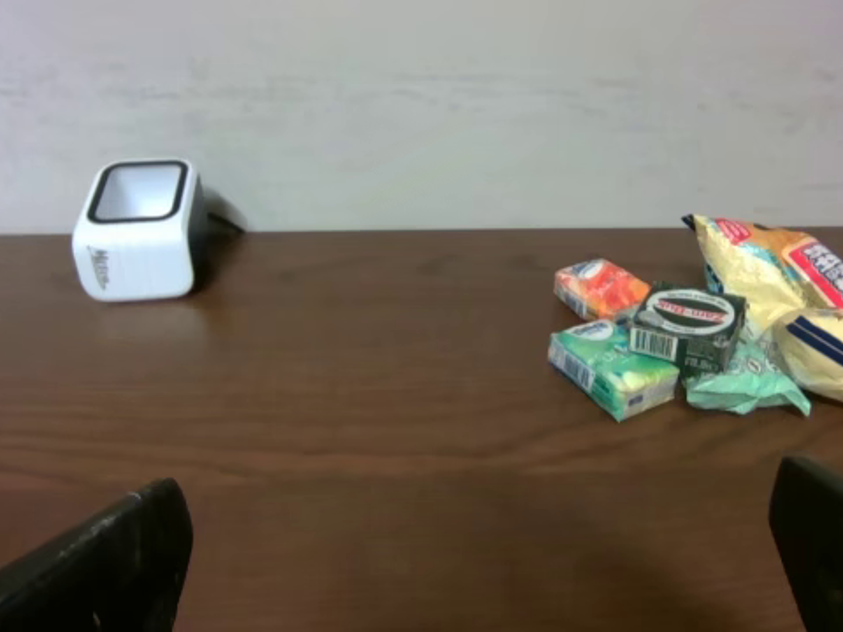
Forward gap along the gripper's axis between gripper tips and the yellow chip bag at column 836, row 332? about 23.5 centimetres
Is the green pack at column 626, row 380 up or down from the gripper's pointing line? down
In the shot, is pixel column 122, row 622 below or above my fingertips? below
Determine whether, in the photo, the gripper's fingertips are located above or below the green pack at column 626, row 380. below
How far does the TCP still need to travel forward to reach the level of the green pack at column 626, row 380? about 23.5 centimetres
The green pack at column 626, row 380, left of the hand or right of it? right
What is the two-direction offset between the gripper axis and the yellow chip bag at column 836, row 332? right 22.1 centimetres, down 8.1 centimetres
